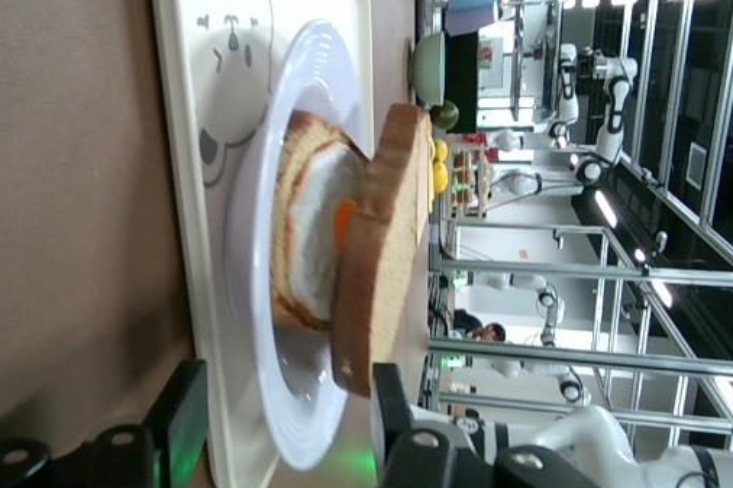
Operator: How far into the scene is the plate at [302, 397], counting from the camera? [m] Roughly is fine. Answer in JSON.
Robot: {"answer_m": 0.27}
